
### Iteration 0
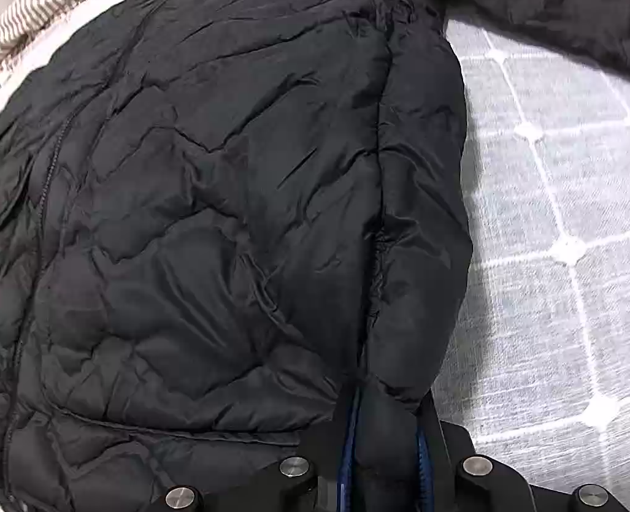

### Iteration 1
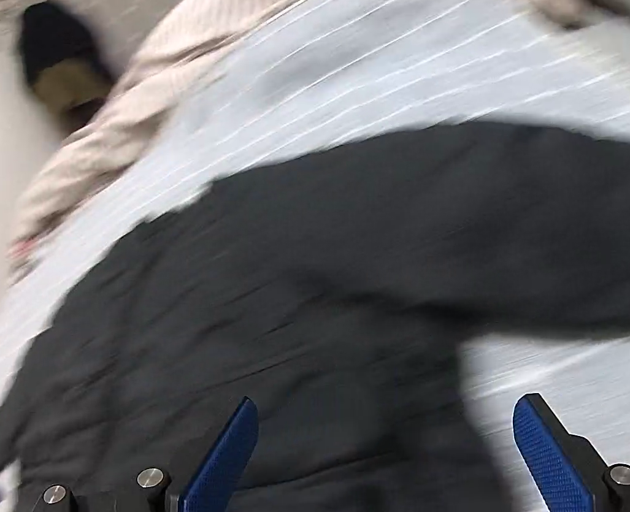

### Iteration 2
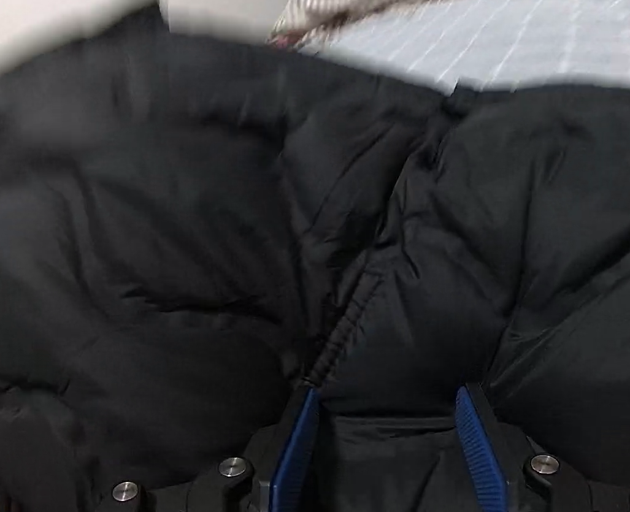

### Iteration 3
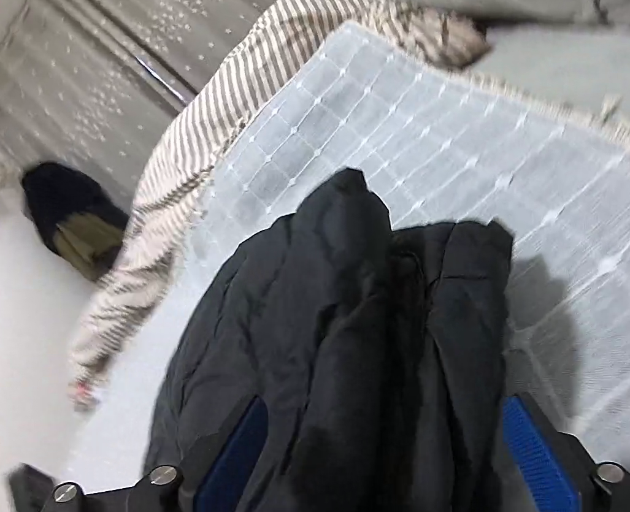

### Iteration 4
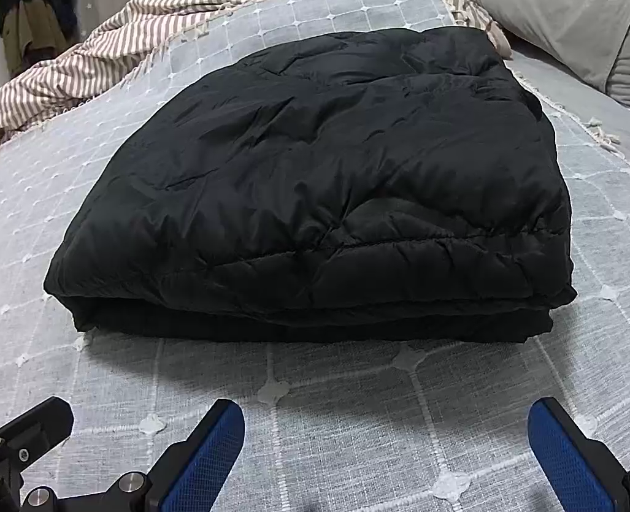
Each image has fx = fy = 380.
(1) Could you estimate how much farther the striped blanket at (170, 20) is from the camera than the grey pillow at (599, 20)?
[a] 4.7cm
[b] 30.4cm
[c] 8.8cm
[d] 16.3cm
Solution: [b]
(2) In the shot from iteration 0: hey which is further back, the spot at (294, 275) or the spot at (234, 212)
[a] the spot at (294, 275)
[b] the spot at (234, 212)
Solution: [b]
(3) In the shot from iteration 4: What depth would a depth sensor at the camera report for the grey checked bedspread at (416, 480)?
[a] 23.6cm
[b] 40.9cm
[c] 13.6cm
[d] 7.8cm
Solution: [c]
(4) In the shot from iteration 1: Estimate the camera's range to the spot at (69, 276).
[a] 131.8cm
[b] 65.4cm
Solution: [b]
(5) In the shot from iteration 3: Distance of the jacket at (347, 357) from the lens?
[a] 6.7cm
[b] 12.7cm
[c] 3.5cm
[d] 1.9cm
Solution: [b]
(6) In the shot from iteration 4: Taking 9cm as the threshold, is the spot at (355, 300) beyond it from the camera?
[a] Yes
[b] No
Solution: [a]
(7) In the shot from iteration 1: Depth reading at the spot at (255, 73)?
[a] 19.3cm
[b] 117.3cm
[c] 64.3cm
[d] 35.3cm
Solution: [c]
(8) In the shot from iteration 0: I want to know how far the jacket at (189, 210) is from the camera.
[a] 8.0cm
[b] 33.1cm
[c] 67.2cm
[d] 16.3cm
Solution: [d]
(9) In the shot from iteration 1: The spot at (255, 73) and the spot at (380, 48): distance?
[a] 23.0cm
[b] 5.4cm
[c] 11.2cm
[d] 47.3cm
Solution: [a]
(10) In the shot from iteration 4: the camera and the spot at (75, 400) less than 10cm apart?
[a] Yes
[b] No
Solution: [b]
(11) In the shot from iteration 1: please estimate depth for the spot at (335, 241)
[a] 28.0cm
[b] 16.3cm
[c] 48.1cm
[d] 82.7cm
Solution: [a]
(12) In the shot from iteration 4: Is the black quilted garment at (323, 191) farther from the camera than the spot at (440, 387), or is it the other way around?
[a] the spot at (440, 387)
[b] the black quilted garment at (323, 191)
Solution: [a]
